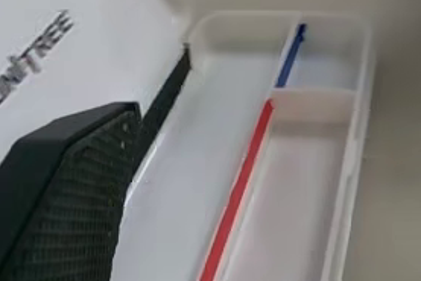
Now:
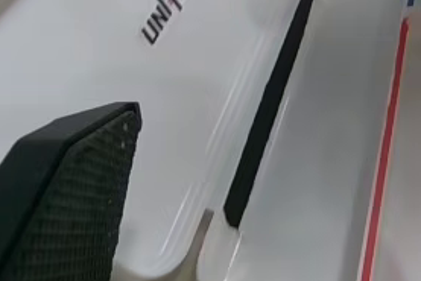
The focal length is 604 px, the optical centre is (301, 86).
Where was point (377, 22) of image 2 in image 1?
[247, 99]
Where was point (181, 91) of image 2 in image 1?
hidden
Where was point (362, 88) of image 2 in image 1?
[218, 167]
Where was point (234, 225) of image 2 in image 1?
out of view
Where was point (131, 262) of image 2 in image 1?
out of view
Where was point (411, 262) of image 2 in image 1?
out of view
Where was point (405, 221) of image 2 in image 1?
out of view
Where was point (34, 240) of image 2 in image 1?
on the gripper
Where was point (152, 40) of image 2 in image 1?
out of view
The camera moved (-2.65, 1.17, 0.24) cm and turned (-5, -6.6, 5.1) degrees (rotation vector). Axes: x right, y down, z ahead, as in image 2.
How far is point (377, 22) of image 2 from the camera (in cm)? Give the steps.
Same point in image 1: (247, 99)
Lens distortion: small
Corrected for the turn = (247, 99) rotated by (5, 6.6, -5.1) degrees = (316, 48)
Shift in x = 316 − 377 = -61 px
Pixels from centre = 316 − 301 = 15 px
Depth = (focal length × move right − pixels from centre × move ahead) / shift = (604 × (-2.65) − 15 × 0.24) / (-61) = (-1600.6 − 3.6) / (-61) = -1604.2 / (-61) = 26.3 cm
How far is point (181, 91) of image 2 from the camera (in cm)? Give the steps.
Same point in image 1: hidden, so can't triangulate
Depth by eye ≈ 20.4 cm
